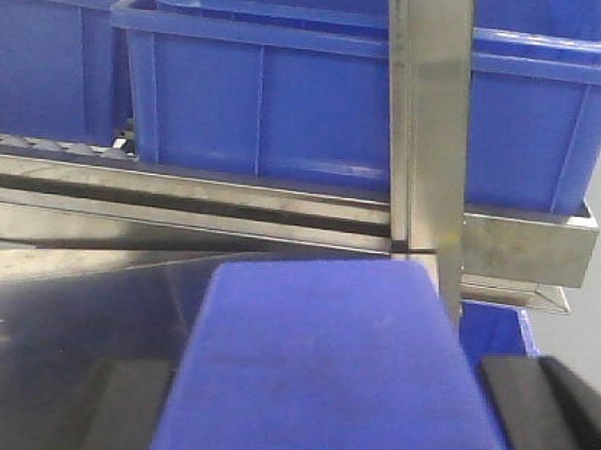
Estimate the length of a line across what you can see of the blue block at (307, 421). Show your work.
True size ≈ 3.9 cm
Edges: (161, 421), (496, 421)
Size in pixels = 496 - 161 = 335 px
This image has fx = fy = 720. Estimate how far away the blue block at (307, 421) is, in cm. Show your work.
Depth = focal length × true size / size in pixels = 720 × 3.9 / 335 = 8.4 cm
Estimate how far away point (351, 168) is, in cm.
69.7
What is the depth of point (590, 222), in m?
0.677
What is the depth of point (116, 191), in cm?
69.1
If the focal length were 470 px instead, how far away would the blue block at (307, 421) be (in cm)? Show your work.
Depth = focal length × true size / size in pixels = 470 × 3.9 / 335 = 5.5 cm
